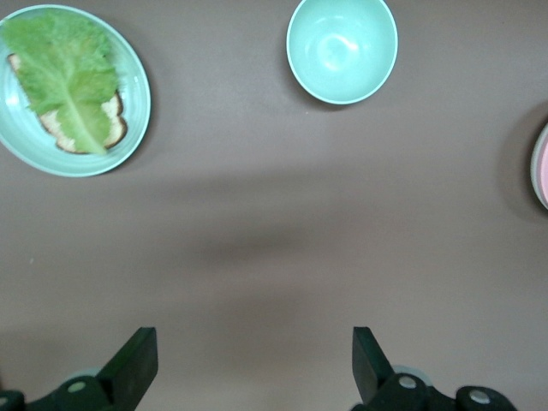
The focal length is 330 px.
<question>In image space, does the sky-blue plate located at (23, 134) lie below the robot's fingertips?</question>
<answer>No.</answer>
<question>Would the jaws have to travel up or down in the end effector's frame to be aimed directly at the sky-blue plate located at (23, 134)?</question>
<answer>It's up in the gripper's frame.</answer>
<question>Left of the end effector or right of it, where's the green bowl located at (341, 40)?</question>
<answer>Easy: right.</answer>
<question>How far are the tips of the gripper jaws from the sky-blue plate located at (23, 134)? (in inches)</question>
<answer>17.1 inches, roughly.</answer>
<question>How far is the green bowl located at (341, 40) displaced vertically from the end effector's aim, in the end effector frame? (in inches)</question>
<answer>Estimate: 10.2 inches up.</answer>
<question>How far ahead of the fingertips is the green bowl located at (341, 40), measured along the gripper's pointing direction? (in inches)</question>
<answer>About 11.5 inches along the axis.</answer>
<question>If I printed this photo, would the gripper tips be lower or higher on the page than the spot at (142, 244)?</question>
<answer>The gripper tips are lower in the photo.</answer>
